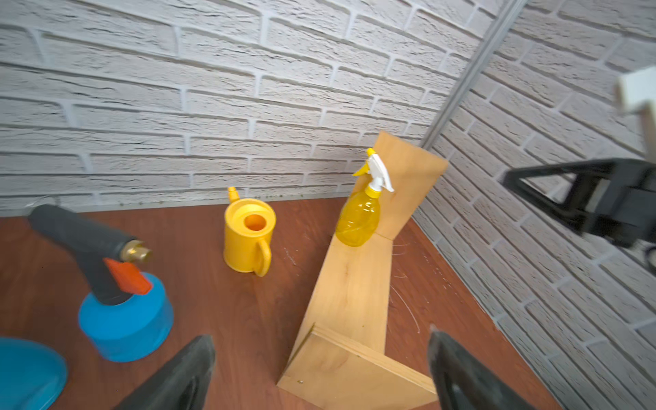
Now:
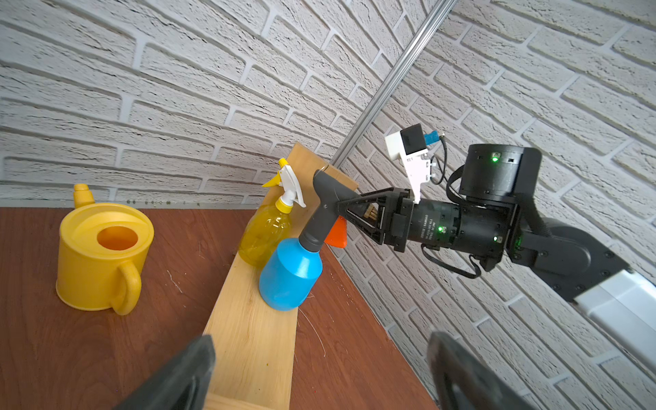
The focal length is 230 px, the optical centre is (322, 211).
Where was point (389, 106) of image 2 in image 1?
[492, 65]
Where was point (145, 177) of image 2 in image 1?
[265, 177]
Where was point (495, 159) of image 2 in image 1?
moved
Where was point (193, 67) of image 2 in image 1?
[292, 84]
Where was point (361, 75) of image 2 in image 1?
[453, 41]
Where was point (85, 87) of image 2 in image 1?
[229, 119]
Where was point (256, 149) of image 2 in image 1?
[345, 142]
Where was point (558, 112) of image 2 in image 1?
out of view
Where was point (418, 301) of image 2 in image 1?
[538, 291]
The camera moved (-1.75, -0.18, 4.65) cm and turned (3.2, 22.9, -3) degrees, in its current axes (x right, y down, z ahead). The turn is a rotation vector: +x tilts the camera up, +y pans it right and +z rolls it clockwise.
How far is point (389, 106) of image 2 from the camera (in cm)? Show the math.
Same point in image 1: (492, 65)
Lens distortion: small, but non-square pixels can throw off triangulation
Estimated depth ≈ 73.4 cm
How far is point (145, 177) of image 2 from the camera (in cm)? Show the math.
Same point in image 1: (265, 177)
Lens distortion: small
Without the rotation = (265, 177) rotated by (-3.2, -22.9, 3) degrees = (153, 178)
Shift in x = 153 − 145 = 8 px, too small to triangulate
Estimated depth ≈ 49.9 cm
